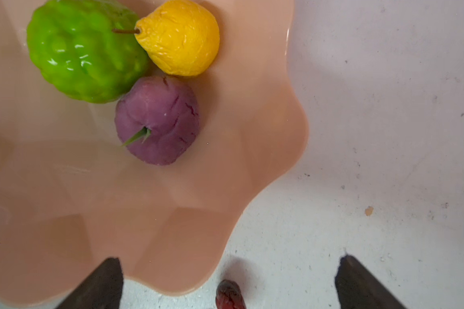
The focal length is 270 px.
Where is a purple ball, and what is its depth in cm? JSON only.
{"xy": [158, 106], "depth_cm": 16.9}
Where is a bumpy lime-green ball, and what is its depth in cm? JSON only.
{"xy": [91, 61], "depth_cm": 16.8}
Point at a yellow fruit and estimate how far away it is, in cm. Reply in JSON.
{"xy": [177, 35], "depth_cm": 17.4}
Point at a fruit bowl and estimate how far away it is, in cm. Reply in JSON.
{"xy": [14, 153], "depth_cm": 19.3}
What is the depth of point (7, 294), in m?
0.144
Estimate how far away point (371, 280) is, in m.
0.079
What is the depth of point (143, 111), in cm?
16.9
